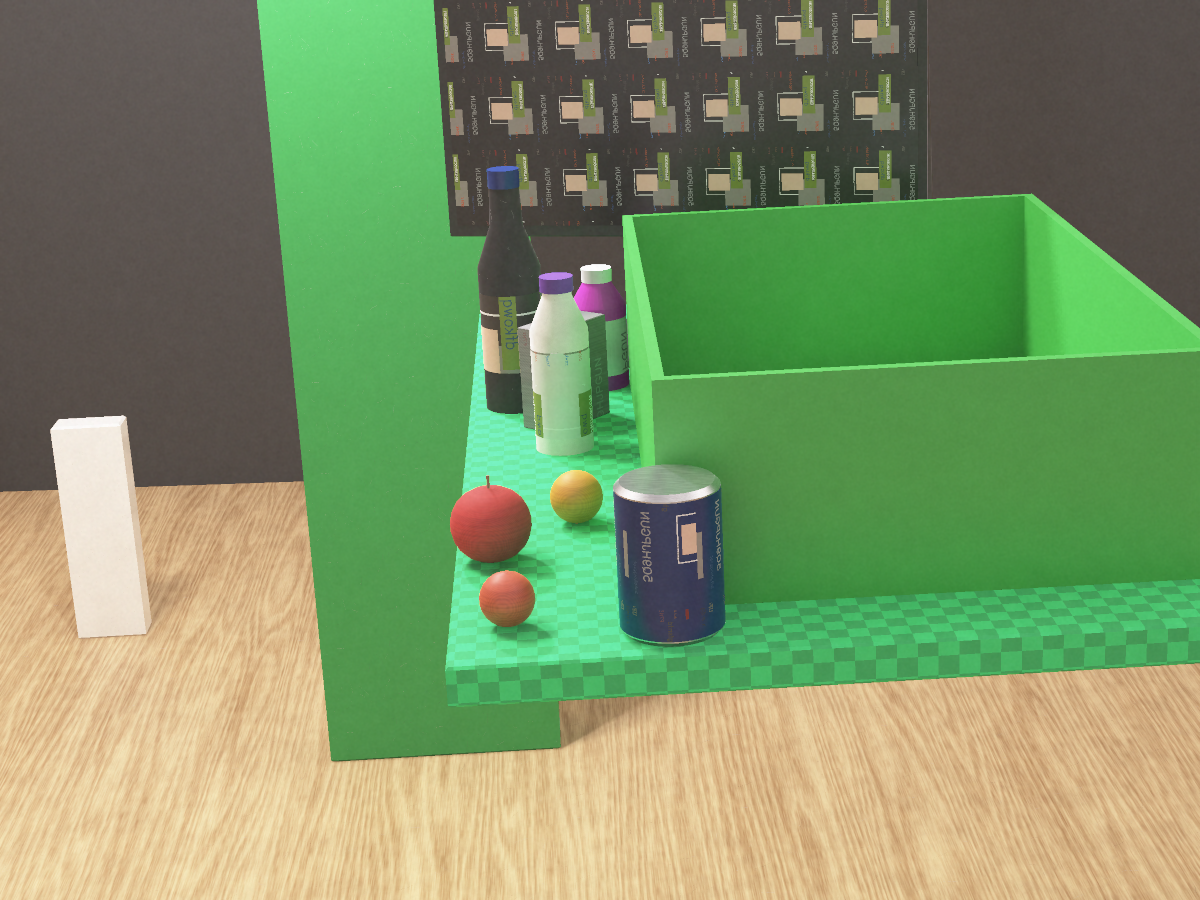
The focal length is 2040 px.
> Of point (479, 850) and the monitor at (680, 106), which is a longer way from the camera?
I think point (479, 850).
> Of the bottle at (505, 290) and the ball at (576, 496), which is a longer way from the camera?
I think the bottle.
> Of point (760, 353) and point (892, 829), which is a longer way from the camera?
I think point (892, 829).
> Of point (1056, 511) and point (352, 227), which is a longer way from the camera?
I think point (352, 227).
> How much distance separates the camera from point (1121, 234)?
Its depth is about 4.34 m.
> Checking: how far is point (257, 173) from my camera right now?
Roughly 4.38 m.
> what is distance between the ball at (576, 496) and the monitor at (680, 106)
0.60 m
> How far does point (479, 850) sit from the bottle at (505, 290)?
Roughly 1.23 m in a straight line.
